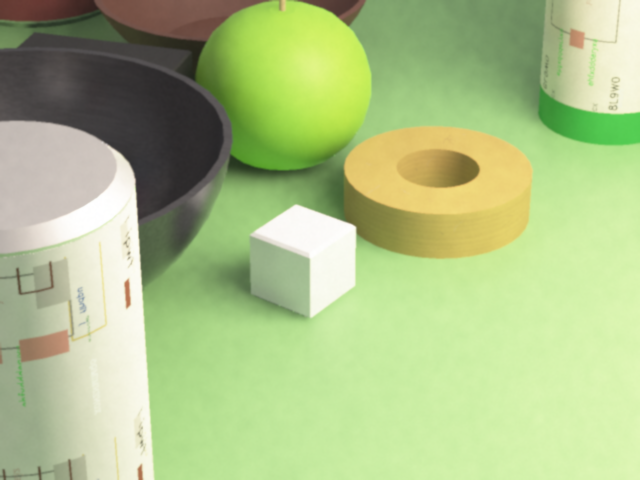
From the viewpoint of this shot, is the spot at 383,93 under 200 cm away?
Yes.
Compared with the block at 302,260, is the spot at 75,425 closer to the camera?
Yes.
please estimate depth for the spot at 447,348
55.7 cm.
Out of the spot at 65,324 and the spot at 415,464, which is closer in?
The spot at 65,324.
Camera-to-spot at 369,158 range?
63.6 cm.
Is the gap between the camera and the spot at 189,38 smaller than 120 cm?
Yes.
